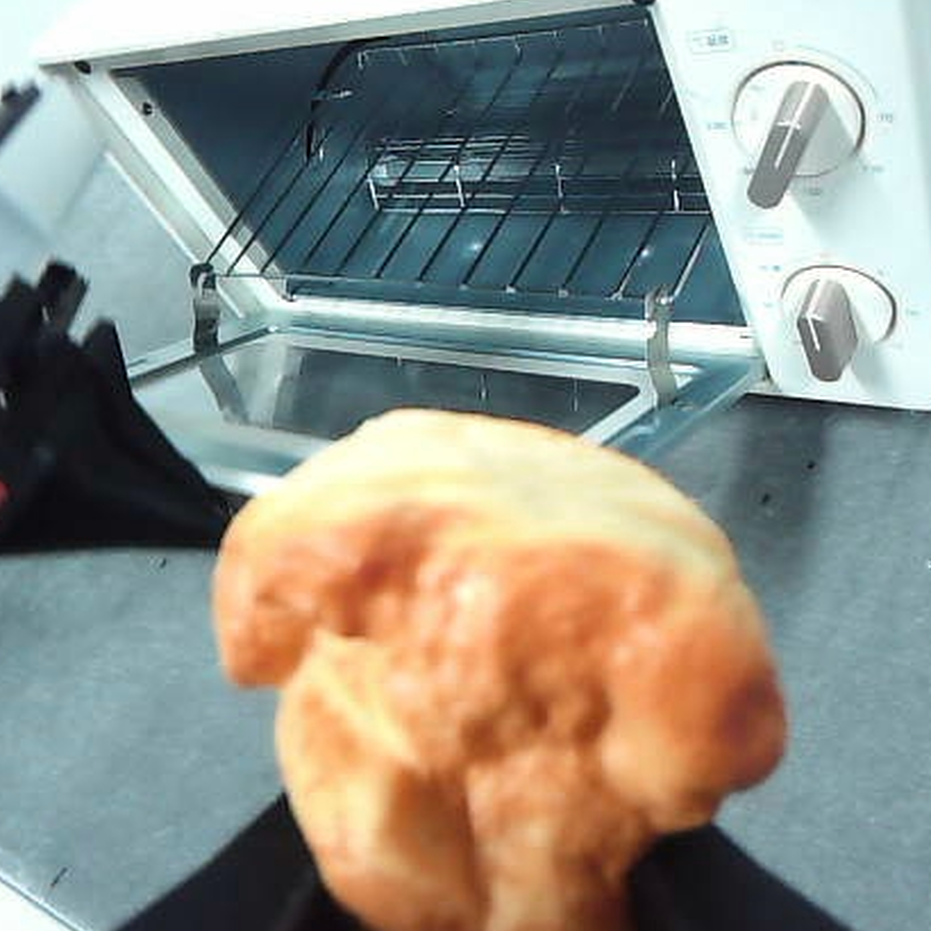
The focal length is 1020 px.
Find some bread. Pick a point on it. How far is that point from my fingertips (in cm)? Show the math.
Where the fingertips would meet: at (482, 744), depth ≈ 12.3 cm
Bread: at (491, 684), depth ≈ 7.7 cm
Ahead = object depth − fingertip depth = 7.7 − 12.3 = -4.6 cm
Right of the fingertips ≈ 0.0 cm
Down from the fingertips ≈ -1.6 cm
Total distance = √(ahead² + right² + down²) = √((-4.6)² + 0.0² + (-1.6)²) = 4.9 cm
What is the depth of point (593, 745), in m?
0.08
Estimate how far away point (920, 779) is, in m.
0.32
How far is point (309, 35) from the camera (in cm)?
34.4
